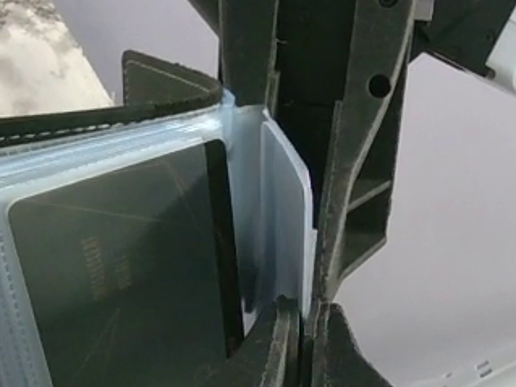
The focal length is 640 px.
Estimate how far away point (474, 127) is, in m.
0.629
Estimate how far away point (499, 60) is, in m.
0.311
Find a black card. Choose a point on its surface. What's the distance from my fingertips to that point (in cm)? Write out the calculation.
Where the fingertips would meet: at (306, 316), depth ≈ 14.9 cm
Black card: at (126, 251), depth ≈ 14.8 cm
Ahead = object depth - fingertip depth = 14.8 - 14.9 = -0.1 cm
Right of the fingertips ≈ -4.2 cm
Down from the fingertips ≈ -1.5 cm
Straight-line distance = sqrt(ahead^2 + right^2 + down^2) = sqrt((-0.1)^2 + (-4.2)^2 + (-1.5)^2) = 4.5 cm
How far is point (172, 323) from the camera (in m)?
0.163
